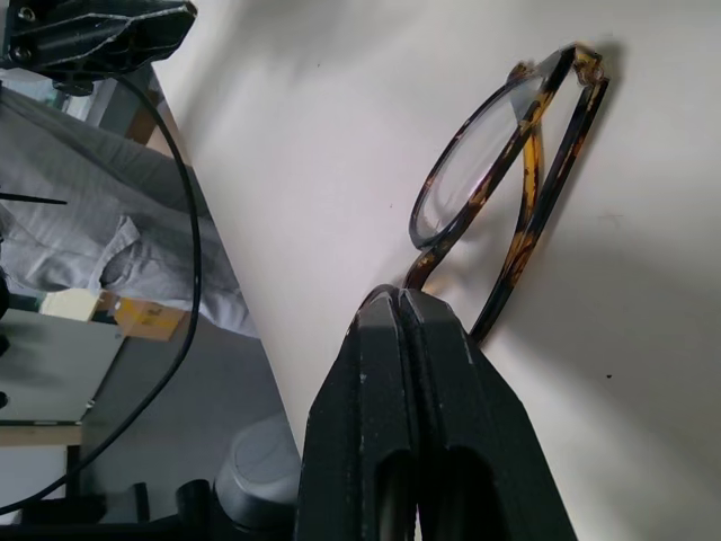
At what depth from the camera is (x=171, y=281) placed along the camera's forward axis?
71.5 centimetres

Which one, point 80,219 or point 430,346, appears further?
point 80,219

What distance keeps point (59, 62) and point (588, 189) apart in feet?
0.58

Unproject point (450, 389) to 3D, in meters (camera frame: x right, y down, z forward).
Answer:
(0.014, 0.017, 0.063)

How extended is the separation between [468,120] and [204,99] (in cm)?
28.1

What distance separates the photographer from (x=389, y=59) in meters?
0.19

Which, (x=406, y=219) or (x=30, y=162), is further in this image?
(x=30, y=162)

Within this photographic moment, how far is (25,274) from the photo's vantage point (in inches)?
23.48

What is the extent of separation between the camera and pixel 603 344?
0.10 meters

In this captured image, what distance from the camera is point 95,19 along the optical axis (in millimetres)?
142

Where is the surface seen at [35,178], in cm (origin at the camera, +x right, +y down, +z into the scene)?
(-43.0, -12.2, 59.0)

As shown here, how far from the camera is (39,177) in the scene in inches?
23.40

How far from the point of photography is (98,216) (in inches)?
25.29

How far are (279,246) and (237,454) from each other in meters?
0.23

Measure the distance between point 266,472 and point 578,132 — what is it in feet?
1.06

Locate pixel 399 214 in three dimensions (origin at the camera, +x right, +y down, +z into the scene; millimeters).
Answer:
(16, -20, 163)

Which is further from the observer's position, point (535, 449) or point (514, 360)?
point (514, 360)

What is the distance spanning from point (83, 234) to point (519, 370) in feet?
2.22

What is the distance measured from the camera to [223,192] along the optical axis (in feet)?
0.96

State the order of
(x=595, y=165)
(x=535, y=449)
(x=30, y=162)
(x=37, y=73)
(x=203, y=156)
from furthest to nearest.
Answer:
(x=30, y=162) > (x=203, y=156) > (x=37, y=73) > (x=595, y=165) > (x=535, y=449)

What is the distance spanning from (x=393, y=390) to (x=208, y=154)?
0.30 m

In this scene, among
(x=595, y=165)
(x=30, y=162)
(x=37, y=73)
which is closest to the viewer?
(x=595, y=165)

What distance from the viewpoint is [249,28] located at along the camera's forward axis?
32.3 cm
